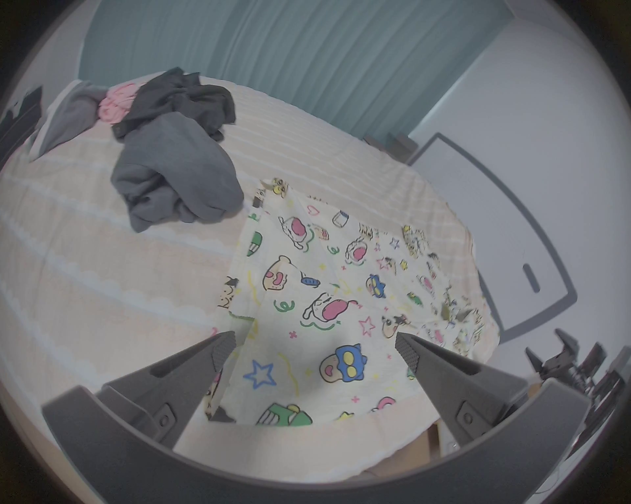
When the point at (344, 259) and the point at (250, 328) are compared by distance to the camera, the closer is the point at (250, 328).
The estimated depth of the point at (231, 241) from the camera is 7.4in.
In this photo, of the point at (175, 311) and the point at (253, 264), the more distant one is the point at (253, 264).
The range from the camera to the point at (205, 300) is 5.5in.
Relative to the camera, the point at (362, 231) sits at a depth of 12.7in.
